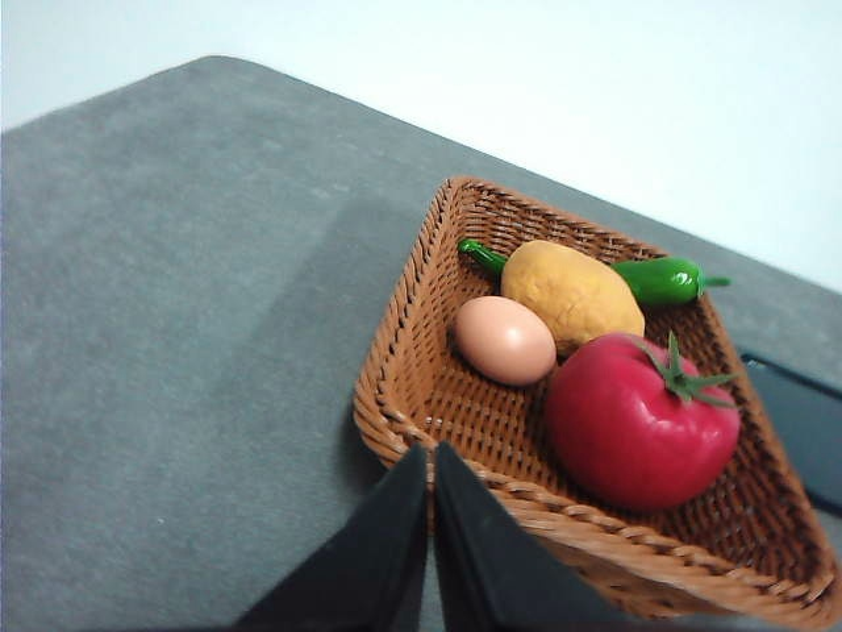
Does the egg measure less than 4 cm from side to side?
No.
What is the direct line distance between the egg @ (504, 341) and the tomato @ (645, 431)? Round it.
approx 9 cm
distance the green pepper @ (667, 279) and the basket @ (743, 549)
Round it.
The distance is about 19 cm.
